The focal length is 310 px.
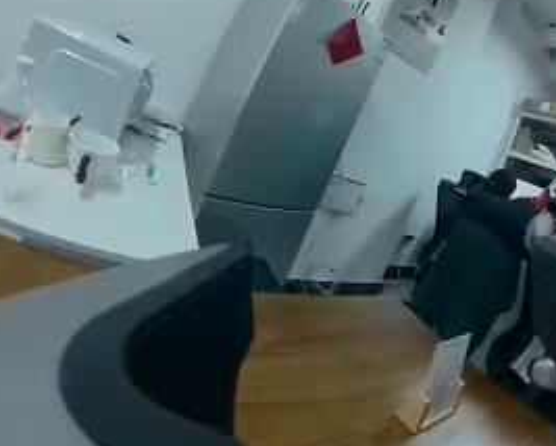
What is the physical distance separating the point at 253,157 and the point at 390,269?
1.585m

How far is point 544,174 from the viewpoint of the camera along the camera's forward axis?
2147mm

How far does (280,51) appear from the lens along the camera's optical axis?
955mm

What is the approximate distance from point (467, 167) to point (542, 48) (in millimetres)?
1740

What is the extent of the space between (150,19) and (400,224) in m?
1.920

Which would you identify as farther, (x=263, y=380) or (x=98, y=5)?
(x=98, y=5)

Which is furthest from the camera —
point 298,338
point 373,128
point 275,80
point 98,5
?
point 373,128

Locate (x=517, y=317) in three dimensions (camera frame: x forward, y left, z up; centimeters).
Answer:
(106.1, -87.5, -45.0)

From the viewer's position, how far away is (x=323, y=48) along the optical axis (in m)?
1.012

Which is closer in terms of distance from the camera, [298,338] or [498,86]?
[298,338]

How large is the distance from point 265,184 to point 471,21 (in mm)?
1769

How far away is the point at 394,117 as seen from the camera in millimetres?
1691

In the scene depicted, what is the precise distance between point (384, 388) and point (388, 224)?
1.672 m

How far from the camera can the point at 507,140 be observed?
236.0 centimetres

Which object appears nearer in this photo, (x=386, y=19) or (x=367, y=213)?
(x=386, y=19)

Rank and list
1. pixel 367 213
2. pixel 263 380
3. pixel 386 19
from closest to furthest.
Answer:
1. pixel 263 380
2. pixel 386 19
3. pixel 367 213

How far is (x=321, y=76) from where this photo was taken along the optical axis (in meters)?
1.073

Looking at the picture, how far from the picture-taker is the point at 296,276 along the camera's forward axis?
1.992 m

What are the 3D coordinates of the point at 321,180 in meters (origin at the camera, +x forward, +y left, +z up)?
(1.345, -0.179, 0.175)

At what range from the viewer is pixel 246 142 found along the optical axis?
1.094 metres

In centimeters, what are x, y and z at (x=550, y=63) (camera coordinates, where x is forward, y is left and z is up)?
(226.1, -294.9, 155.0)

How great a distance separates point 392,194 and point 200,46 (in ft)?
4.693

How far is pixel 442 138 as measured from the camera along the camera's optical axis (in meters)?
1.904
